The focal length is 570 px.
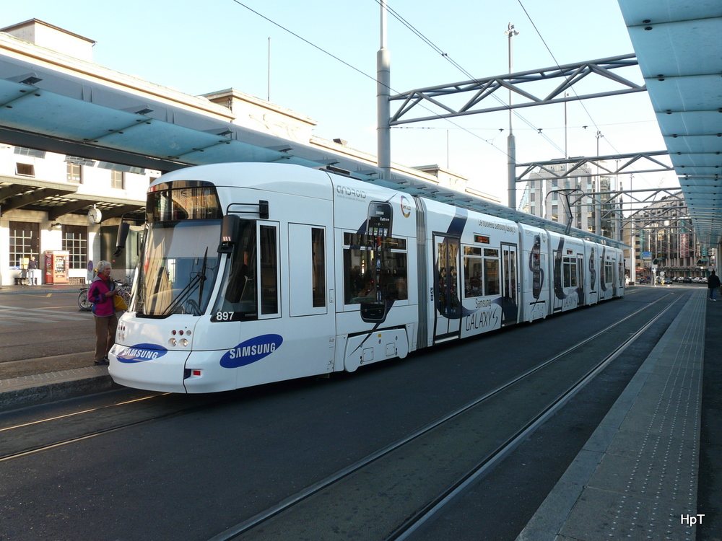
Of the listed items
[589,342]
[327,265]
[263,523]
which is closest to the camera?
[263,523]

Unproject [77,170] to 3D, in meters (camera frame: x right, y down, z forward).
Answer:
(-16.23, -5.73, 32.72)

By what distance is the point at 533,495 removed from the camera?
4.25m

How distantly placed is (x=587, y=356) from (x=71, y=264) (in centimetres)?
3311

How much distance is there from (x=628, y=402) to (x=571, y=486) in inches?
124

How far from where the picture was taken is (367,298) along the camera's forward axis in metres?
8.82

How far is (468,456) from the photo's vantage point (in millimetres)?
5125

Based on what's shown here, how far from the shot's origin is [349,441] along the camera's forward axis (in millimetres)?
5562

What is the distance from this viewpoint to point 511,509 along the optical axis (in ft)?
13.2

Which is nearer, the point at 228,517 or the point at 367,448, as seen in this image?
the point at 228,517

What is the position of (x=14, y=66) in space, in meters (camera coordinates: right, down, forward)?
(-4.17, -2.46, 6.88)

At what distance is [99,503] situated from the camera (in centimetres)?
407

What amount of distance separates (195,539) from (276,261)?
4.08 metres

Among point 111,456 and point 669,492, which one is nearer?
point 669,492

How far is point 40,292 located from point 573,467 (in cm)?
2756

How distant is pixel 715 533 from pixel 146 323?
230 inches

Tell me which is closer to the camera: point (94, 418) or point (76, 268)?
point (94, 418)

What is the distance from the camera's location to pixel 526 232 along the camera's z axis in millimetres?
16812

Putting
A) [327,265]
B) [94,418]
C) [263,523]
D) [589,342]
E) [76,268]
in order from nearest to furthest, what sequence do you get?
[263,523] → [94,418] → [327,265] → [589,342] → [76,268]

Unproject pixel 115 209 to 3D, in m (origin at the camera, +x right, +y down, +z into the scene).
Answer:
(-15.12, -3.75, 35.12)

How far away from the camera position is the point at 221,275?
22.0 ft

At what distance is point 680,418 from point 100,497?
5762 millimetres

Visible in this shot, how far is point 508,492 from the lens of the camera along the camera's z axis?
4.33 meters
